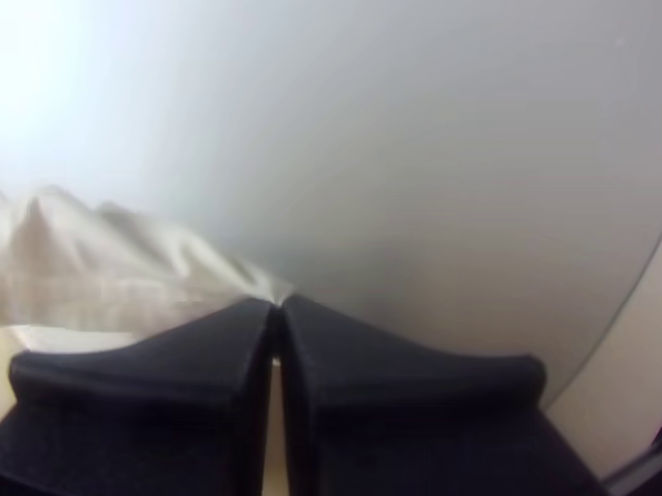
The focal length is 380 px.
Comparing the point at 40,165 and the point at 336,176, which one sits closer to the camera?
the point at 336,176

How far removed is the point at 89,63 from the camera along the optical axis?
1.950 feet

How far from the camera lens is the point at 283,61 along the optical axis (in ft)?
1.789

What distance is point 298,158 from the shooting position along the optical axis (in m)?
0.614

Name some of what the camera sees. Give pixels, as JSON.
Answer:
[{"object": "t-shirt", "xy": [79, 269]}]

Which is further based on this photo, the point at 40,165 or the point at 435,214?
the point at 40,165

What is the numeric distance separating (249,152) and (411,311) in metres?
0.413

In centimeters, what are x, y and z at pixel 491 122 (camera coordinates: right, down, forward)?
(25.5, -18.5, 53.6)

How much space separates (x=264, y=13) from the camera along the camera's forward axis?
513 millimetres

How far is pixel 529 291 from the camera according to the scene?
0.652 meters

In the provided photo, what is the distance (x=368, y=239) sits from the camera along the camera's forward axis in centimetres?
65.7

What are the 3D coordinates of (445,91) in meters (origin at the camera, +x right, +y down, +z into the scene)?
(0.180, -0.230, 0.528)

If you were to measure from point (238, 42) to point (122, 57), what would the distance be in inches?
9.83

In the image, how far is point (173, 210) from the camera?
704 millimetres

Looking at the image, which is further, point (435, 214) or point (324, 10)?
point (435, 214)

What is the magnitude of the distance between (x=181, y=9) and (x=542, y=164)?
2.172 ft

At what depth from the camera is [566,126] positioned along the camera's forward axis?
51.3 cm

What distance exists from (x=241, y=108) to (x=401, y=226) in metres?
0.331
